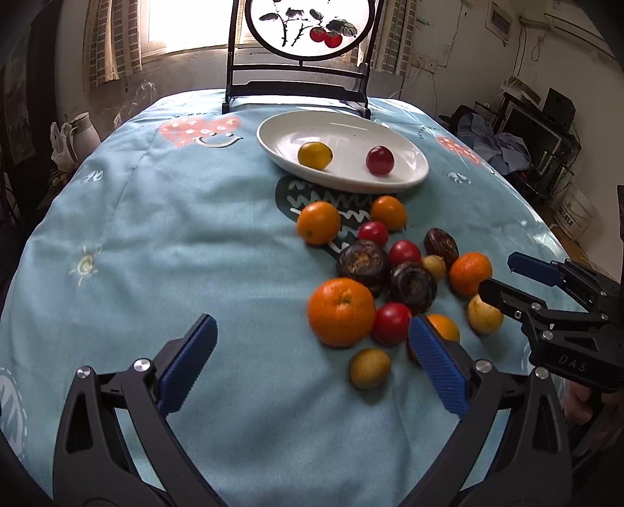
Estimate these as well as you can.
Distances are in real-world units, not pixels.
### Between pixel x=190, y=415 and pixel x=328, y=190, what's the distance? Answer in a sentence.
The actual distance between pixel x=190, y=415 and pixel x=328, y=190 is close to 24.8 cm.

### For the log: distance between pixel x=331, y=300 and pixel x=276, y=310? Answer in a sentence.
Pixel x=276, y=310 lies at a distance from pixel x=331, y=300 of about 4.8 cm.

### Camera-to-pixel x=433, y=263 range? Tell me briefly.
Pixel x=433, y=263 sits 19.2 cm from the camera.

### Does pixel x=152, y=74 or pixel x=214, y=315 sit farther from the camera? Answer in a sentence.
Seen from the camera, of pixel x=152, y=74 and pixel x=214, y=315 the further one is pixel x=152, y=74.

